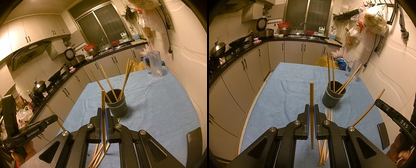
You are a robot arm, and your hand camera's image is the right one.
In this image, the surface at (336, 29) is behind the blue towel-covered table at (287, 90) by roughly 1.03 m.
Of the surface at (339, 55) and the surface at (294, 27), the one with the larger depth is the surface at (294, 27).
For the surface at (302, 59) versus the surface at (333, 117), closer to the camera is the surface at (333, 117).
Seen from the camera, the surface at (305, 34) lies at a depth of 1.50 m.
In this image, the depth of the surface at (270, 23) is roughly 1.30 m.
